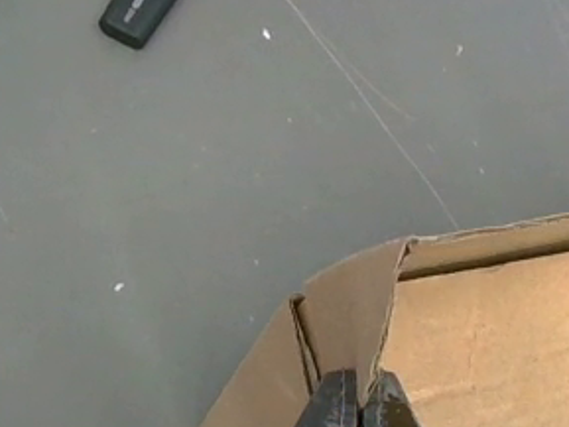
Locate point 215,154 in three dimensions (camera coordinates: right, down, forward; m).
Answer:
(-0.033, -0.028, 0.387)

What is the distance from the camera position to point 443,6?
46.0 cm

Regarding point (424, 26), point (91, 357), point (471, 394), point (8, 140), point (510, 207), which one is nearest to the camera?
point (471, 394)

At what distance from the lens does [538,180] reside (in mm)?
424

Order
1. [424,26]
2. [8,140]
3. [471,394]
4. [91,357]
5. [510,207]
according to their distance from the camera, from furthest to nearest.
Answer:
[424,26], [510,207], [8,140], [91,357], [471,394]

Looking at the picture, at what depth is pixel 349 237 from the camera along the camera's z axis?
38.5cm

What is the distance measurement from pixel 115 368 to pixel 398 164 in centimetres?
17.8

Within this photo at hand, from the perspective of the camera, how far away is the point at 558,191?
1.390ft

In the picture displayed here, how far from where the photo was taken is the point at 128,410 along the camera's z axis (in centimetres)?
32.8

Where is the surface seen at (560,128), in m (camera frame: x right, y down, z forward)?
(0.161, -0.049, 0.442)

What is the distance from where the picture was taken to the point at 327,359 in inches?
6.26

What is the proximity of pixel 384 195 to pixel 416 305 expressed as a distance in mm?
224

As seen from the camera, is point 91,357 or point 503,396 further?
point 91,357

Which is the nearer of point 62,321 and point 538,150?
point 62,321

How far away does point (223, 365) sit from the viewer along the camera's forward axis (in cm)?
34.4

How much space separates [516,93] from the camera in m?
0.445

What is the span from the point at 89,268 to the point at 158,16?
0.135 m

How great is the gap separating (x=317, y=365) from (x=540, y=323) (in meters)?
0.059

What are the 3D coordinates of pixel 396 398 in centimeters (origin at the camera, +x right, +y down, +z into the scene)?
(1.9, 3.1, 12.5)

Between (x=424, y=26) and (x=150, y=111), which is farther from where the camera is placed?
(x=424, y=26)

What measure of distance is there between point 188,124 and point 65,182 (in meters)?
0.065

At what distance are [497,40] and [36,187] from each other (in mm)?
273

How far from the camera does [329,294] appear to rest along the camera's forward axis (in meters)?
0.163
